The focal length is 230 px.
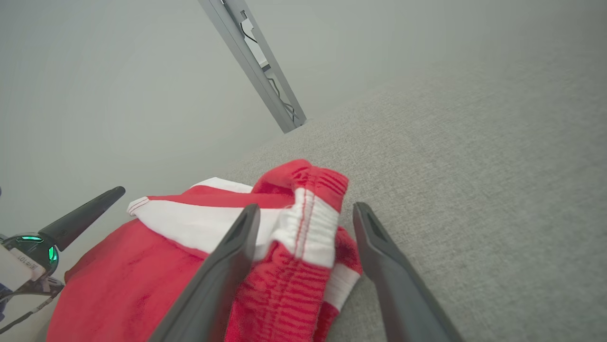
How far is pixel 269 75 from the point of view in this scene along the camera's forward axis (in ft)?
1.745

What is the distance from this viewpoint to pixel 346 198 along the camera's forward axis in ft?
0.524

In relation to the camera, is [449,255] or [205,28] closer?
[449,255]

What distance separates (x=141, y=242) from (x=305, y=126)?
21.4 cm

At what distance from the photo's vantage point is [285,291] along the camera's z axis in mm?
78

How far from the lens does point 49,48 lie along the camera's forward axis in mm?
446

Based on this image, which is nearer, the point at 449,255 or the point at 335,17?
the point at 449,255

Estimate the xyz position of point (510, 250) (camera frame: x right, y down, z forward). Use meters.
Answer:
(0.088, 0.026, 0.096)

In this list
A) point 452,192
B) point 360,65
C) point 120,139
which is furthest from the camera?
point 120,139

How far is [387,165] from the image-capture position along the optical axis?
16.6cm

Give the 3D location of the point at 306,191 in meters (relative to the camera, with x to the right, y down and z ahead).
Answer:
(0.001, 0.001, 0.087)

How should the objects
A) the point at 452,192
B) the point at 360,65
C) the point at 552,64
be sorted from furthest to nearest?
the point at 360,65, the point at 552,64, the point at 452,192

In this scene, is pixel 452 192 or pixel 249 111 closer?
pixel 452 192

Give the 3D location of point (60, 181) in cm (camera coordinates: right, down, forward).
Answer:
(-67.3, -1.9, 62.3)

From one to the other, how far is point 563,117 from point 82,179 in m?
0.910

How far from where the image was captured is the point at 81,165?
1.982ft

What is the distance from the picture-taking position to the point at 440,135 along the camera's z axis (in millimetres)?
164

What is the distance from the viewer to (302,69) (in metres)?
0.526

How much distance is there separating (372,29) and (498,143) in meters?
0.461

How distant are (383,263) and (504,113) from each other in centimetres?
15.3

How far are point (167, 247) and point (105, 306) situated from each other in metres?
0.056

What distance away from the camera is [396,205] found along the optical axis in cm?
13.8

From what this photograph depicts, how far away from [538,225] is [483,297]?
0.136ft
